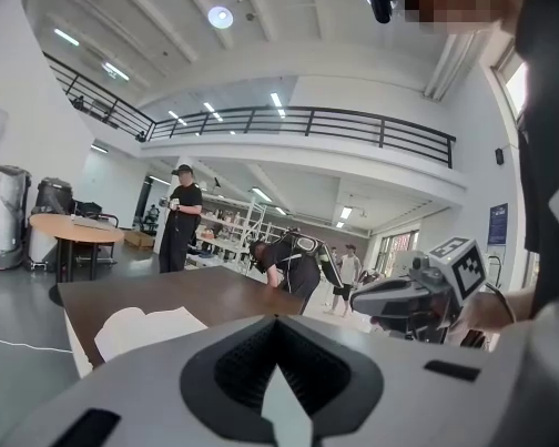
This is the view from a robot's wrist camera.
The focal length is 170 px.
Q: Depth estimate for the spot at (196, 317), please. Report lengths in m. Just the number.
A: 0.58
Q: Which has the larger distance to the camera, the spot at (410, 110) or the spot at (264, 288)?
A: spot at (410, 110)
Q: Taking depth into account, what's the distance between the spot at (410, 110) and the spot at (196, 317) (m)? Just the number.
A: 4.17
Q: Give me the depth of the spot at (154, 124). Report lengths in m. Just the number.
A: 4.14
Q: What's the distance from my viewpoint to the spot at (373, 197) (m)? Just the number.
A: 3.54
